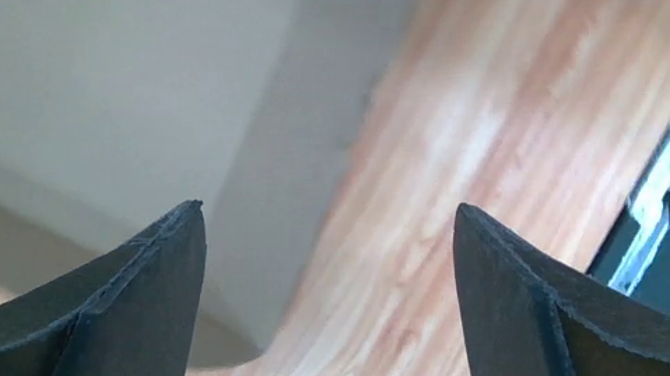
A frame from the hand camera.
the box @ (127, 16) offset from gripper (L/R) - left 11.0cm
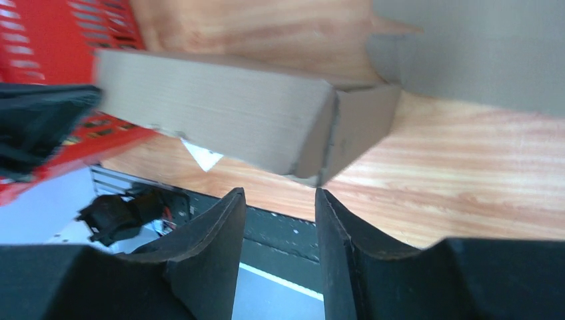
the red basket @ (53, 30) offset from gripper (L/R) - left 31.1cm
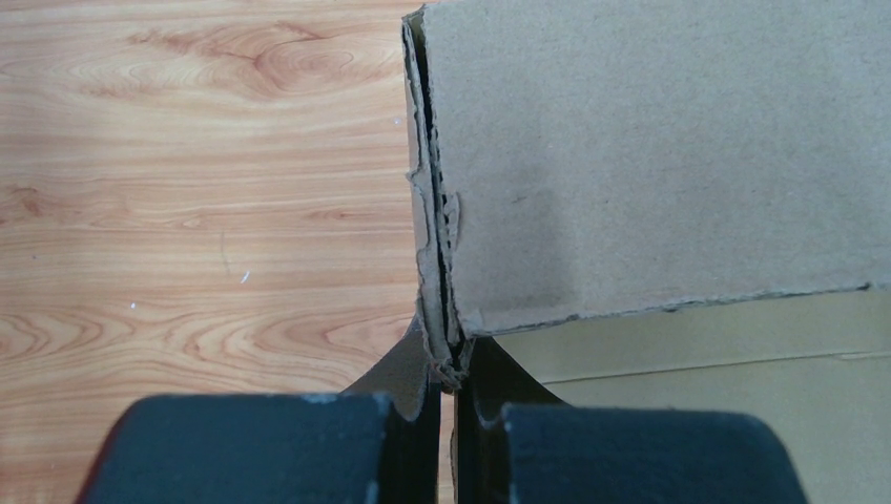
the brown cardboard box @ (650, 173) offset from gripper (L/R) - right 3.3cm
